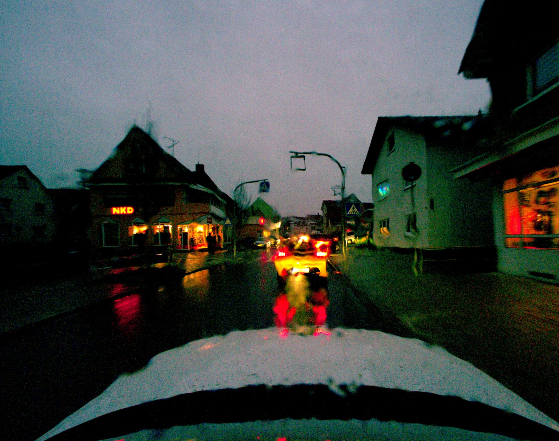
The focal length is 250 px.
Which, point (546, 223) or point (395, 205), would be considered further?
point (395, 205)

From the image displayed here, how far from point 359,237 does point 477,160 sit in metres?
17.3

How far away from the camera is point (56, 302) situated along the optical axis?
6733mm

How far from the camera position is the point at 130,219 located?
87.0ft

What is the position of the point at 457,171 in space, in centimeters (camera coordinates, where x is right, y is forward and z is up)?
(588, 780, 160)

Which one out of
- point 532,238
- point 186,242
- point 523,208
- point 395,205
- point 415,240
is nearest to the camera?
point 532,238

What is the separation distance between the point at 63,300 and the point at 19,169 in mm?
32566

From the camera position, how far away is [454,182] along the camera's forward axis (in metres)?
11.7

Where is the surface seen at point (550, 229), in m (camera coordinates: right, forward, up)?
(6.83, 5.72, -0.21)

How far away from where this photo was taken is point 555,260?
549 centimetres

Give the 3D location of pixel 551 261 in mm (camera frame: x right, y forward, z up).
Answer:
(6751, 5562, -996)

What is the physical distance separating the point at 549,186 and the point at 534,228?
1.20 metres

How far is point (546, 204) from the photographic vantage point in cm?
581

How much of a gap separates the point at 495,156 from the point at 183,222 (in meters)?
25.7

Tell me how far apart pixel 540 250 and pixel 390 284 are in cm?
383

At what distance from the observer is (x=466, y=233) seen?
37.9 ft

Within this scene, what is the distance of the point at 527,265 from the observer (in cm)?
628

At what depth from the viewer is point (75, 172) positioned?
11.7 m

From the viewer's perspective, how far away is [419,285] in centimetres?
637

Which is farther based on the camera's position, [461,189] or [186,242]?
[186,242]

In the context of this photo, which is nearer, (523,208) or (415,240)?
(523,208)

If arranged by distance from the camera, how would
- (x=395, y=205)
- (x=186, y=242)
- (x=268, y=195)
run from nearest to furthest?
(x=395, y=205), (x=268, y=195), (x=186, y=242)

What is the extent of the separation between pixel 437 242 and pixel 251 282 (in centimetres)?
934
